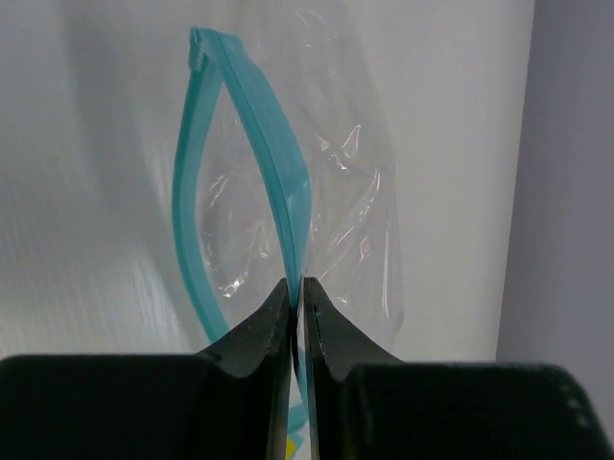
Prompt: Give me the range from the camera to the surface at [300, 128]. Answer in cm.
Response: 23.3 cm.

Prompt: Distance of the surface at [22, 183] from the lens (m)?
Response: 0.157 m.

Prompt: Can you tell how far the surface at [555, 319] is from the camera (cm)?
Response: 43.6 cm.

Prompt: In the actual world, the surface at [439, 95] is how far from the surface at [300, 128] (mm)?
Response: 144 mm.

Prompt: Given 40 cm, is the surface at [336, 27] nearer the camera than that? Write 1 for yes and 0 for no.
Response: 1

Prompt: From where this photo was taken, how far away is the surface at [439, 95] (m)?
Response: 0.307 m.

